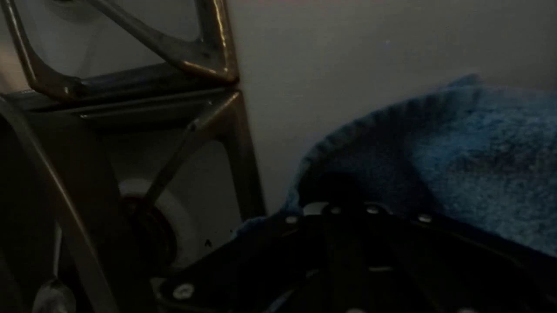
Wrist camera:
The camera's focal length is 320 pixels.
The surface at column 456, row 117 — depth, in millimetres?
133 millimetres.

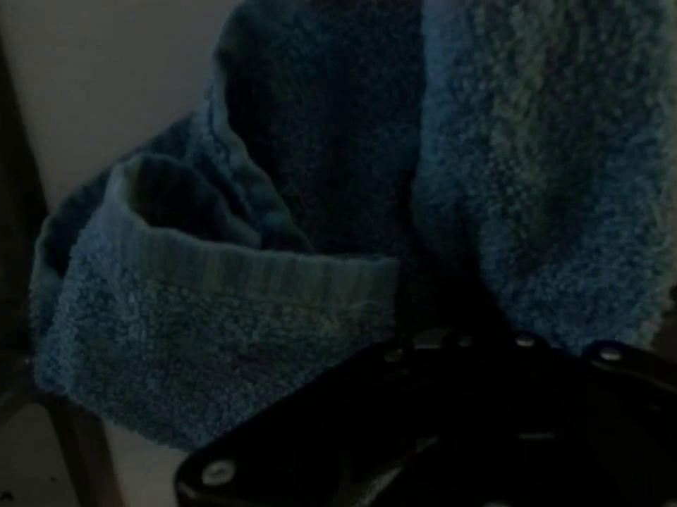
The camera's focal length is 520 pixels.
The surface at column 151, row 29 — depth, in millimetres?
140 millimetres.

